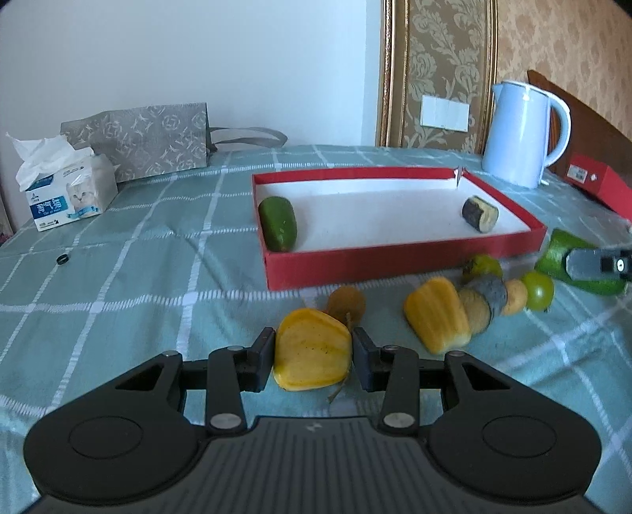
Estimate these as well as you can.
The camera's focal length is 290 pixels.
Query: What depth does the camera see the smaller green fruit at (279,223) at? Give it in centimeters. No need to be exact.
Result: 25 cm from the camera.
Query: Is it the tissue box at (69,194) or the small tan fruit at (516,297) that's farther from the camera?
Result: The more distant is the tissue box.
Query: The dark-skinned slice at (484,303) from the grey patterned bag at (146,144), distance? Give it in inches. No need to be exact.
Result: roughly 21 in
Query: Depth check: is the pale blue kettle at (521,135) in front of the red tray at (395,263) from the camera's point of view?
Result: no
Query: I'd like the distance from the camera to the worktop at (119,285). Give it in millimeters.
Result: Close to 220 mm.
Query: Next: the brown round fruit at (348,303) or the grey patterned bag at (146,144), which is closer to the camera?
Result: The closer one is the brown round fruit.
